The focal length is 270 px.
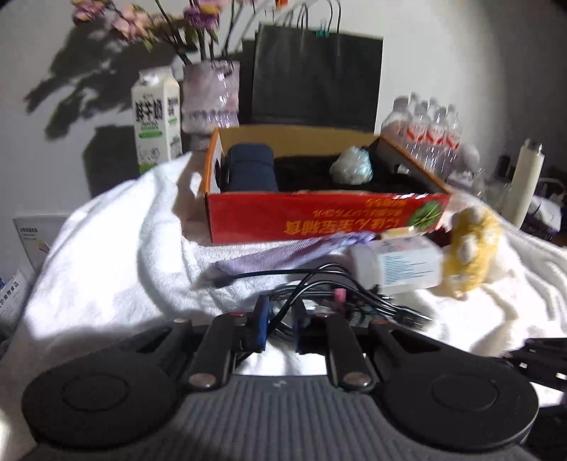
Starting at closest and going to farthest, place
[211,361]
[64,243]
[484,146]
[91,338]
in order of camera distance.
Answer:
[211,361] → [91,338] → [64,243] → [484,146]

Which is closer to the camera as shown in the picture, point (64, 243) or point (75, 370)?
point (75, 370)

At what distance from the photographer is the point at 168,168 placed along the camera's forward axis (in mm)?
341

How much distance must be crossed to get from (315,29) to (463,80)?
0.451 m

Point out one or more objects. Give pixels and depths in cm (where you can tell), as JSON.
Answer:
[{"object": "white flask", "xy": [525, 181]}, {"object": "crumpled shiny wad", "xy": [351, 169], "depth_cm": 36.5}, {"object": "dark blue pouch", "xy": [250, 170], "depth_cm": 36.2}, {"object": "red cardboard box", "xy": [319, 220], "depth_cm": 30.0}]

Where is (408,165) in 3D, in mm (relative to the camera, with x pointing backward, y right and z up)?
(-405, 218, 122)

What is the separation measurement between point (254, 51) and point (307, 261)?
1.397 feet

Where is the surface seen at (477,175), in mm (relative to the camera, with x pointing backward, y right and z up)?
(-397, 379, 120)

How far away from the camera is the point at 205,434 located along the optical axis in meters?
0.040

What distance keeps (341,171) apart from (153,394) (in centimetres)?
36.9

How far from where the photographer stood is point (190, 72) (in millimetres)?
413

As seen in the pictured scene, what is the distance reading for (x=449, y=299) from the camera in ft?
0.758

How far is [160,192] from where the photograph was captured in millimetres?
313

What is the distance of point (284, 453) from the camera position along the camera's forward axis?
0.037m

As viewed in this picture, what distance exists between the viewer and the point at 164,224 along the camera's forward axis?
0.925 ft

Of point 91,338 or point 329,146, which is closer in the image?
point 91,338

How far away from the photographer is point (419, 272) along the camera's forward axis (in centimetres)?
21.5

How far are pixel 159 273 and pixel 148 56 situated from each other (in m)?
0.566
